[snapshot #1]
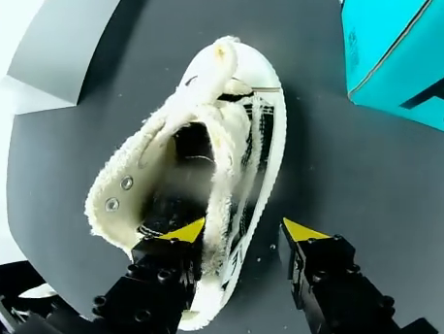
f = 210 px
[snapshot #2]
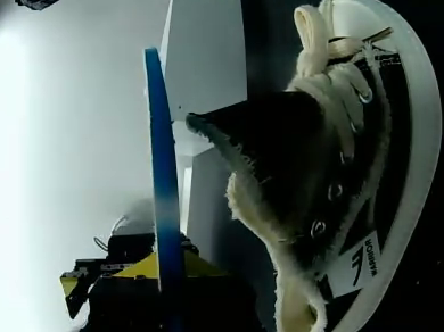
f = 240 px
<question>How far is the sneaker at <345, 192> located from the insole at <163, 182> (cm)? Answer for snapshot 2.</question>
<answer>I'd say 8.2 cm.</answer>
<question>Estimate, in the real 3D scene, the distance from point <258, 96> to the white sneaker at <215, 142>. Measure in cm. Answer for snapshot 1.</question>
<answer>The distance is about 5.3 cm.</answer>
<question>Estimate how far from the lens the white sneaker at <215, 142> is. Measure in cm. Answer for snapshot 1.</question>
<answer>Maybe 10.6 cm.</answer>
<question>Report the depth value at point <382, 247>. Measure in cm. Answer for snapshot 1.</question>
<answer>I'd estimate 14.8 cm.</answer>
